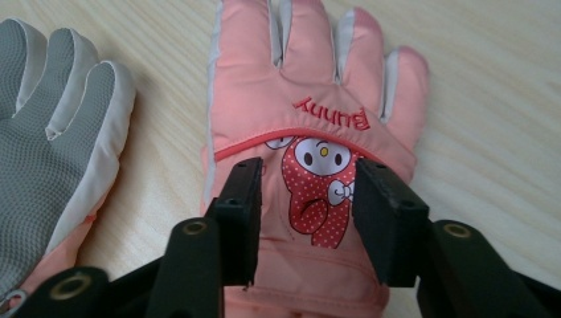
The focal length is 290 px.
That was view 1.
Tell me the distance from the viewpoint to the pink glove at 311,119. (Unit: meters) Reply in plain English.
0.117 m, roughly.
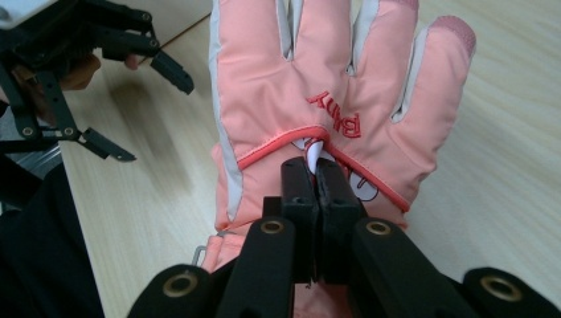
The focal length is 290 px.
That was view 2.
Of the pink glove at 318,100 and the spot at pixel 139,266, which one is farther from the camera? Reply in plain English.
Farther: the spot at pixel 139,266
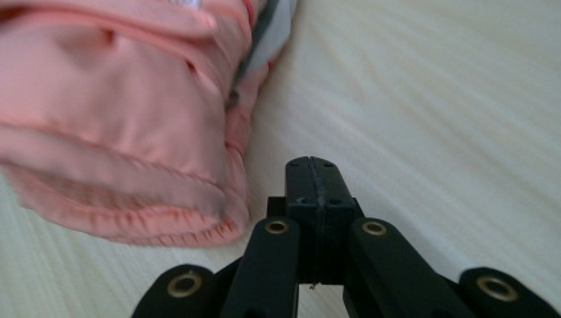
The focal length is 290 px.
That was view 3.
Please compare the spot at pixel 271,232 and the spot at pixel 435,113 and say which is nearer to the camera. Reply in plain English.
The spot at pixel 271,232, I think.
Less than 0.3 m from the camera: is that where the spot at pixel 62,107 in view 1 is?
yep
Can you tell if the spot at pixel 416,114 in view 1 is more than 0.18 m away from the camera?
nope
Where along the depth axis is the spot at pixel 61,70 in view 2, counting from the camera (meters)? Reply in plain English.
Roughly 0.215 m from the viewpoint.
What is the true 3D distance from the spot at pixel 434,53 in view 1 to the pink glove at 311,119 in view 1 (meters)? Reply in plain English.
I'd say 0.100 m.
